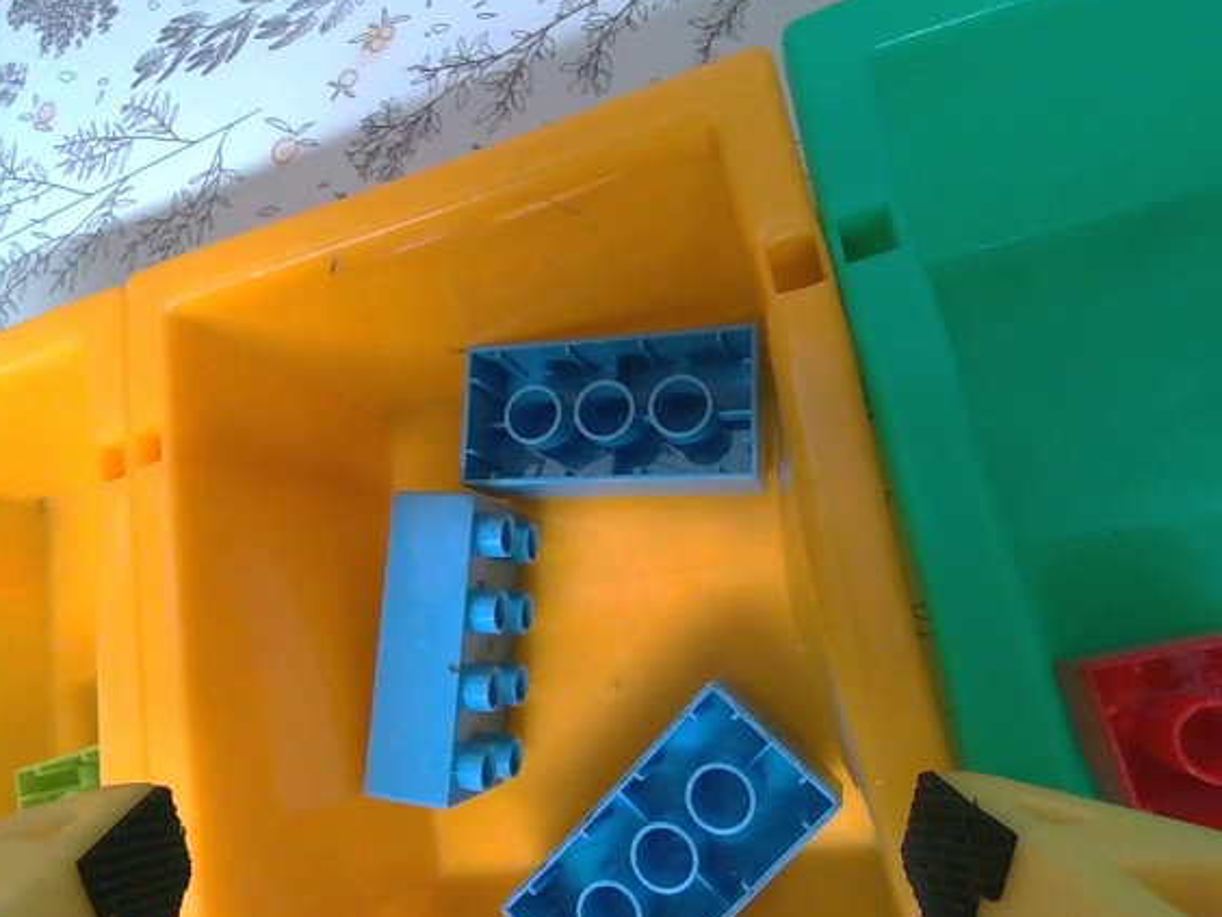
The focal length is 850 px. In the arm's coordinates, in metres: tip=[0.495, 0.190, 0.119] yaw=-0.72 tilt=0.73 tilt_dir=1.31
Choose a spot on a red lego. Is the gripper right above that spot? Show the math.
Red lego: at (1155, 725)
Going straight down, the gripper lands at: (690, 749)
Error right in the picture: about 0.077 m
Error up in the picture: about 0.005 m
Picture right, in the arm's axes = (cos(yaw), sin(yaw)) = (cos(-0.72), sin(-0.72)) = (0.752, -0.659)
Picture up, in the arm's axes = (-sin(yaw), cos(yaw)) = (0.659, 0.752)
Move = error right * picture right + error up * picture up = 0.077 * (0.752, -0.659) + 0.005 * (0.659, 0.752) = (0.061, -0.047) m
Goal = tip + move = (0.495, 0.190) + (0.061, -0.047) = (0.556, 0.143) m
Distance to move = sqrt(0.061^2 + (-0.047)^2) = 0.077 m
Lined up (within 0.02 m)? 0.077 >= 0.02, so no
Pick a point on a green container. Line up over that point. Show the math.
Green container: at (1008, 239)
Going straight down, the gripper lands at: (690, 749)
Error right in the picture: about 0.069 m
Error up in the picture: about 0.100 m
Picture right, in the arm's axes = (cos(yaw), sin(yaw)) = (cos(-0.72), sin(-0.72)) = (0.752, -0.659)
Picture up, in the arm's axes = (-sin(yaw), cos(yaw)) = (0.659, 0.752)
Move = error right * picture right + error up * picture up = 0.069 * (0.752, -0.659) + 0.100 * (0.659, 0.752) = (0.118, 0.030) m
Goal = tip + move = (0.495, 0.190) + (0.118, 0.030) = (0.613, 0.220) m
Distance to move = sqrt(0.118^2 + 0.030^2) = 0.122 m
Lined up already (within 0.02 m)? 0.122 >= 0.02, so no
